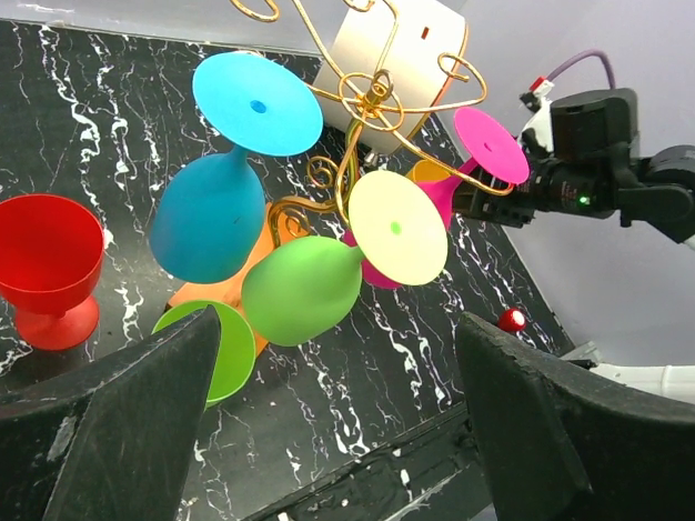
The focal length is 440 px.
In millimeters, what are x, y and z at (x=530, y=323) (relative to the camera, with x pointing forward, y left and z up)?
(792, -331, -115)

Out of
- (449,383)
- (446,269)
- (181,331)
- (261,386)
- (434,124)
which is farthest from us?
(434,124)

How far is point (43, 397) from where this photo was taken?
0.073m

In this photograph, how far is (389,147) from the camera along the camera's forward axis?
719 mm

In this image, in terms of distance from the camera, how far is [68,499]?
6.9cm

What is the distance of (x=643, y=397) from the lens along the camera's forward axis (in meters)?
0.077

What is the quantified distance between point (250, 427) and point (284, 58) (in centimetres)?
66.5

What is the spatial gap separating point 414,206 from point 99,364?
217 mm

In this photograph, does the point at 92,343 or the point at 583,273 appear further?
the point at 583,273

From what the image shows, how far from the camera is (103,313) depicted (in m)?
0.466

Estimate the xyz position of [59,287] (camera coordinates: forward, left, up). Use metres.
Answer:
(0.401, 0.271, -0.025)

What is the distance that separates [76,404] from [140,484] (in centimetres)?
3.3

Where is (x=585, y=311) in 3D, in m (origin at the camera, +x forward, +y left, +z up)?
(0.835, -0.456, -0.098)

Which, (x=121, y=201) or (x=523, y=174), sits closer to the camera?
(x=523, y=174)

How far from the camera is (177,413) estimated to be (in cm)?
11.2

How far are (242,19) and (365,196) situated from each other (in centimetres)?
66.6

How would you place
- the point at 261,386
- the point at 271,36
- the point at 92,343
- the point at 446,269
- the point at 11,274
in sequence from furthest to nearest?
the point at 271,36 > the point at 446,269 > the point at 261,386 > the point at 92,343 > the point at 11,274

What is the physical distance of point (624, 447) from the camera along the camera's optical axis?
6.0 centimetres

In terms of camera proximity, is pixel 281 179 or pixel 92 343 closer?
pixel 92 343

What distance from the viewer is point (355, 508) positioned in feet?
1.633

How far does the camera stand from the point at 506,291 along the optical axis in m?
0.804

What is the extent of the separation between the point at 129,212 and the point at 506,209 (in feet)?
1.506

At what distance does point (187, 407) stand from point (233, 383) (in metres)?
0.245
